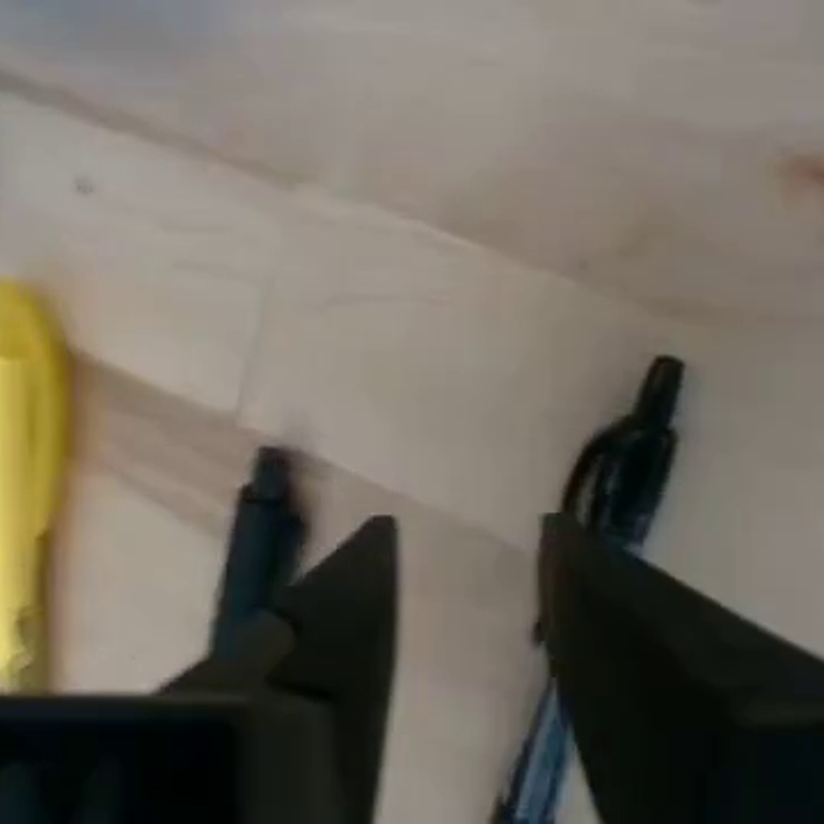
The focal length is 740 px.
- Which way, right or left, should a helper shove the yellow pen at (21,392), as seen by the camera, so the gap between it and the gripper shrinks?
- Right
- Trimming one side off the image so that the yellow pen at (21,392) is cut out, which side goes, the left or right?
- Left
